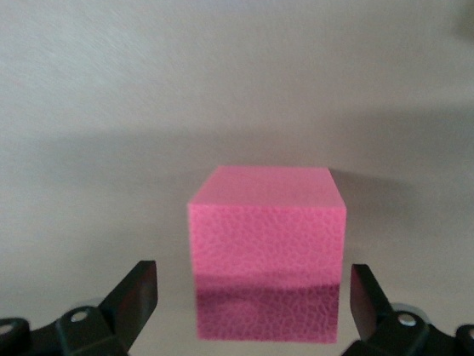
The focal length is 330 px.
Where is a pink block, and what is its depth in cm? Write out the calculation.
Pixel: (267, 226)
Endpoints: (191, 252), (342, 255)
Size in pixels = √((342 − 191)² + (255 − 252)²) = 151 px
True size ≈ 5.8 cm
Depth = focal length × true size ÷ size in pixels = 330 × 5.8 ÷ 151 = 12.7 cm
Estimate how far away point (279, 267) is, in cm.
12.7
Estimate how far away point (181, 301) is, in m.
0.20
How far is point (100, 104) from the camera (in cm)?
17.4
